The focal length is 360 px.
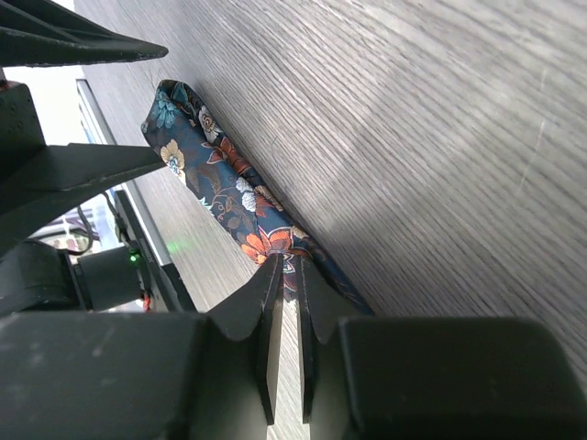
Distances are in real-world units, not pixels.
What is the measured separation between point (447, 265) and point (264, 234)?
77 mm

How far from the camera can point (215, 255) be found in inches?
9.54

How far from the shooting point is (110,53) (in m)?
0.167

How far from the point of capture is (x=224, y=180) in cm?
16.6

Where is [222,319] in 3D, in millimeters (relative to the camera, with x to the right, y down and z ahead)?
(-16, 22, 80)

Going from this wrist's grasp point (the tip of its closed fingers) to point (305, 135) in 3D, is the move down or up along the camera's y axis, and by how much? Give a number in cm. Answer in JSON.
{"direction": "up", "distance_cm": 5.0}

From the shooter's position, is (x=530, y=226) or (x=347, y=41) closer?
(x=530, y=226)

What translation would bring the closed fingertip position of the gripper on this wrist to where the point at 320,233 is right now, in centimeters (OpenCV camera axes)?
(1.3, -1.2, -0.5)

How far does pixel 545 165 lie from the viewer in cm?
7.7

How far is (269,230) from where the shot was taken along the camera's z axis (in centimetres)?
15.3

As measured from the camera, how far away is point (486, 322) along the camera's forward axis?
3.4cm

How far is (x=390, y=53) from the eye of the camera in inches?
3.96

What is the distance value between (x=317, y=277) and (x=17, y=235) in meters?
0.156

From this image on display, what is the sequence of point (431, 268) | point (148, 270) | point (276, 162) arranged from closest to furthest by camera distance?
point (431, 268), point (276, 162), point (148, 270)

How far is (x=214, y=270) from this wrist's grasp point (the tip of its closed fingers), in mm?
114

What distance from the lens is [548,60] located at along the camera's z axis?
7.2cm

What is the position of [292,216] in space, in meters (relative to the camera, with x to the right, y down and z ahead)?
(-0.001, -0.001, 0.157)

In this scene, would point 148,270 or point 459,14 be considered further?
point 148,270

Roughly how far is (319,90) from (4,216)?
0.512 feet

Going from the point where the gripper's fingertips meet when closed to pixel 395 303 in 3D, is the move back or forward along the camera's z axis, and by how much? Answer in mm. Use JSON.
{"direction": "back", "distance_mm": 29}

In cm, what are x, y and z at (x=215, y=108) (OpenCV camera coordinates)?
(-4.3, -6.0, 19.4)

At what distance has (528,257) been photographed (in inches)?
3.28

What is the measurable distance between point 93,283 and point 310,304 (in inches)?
13.12

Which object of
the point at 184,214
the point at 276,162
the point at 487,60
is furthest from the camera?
the point at 184,214

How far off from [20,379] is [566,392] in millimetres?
47

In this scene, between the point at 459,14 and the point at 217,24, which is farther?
the point at 217,24

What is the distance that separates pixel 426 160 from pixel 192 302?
0.876ft
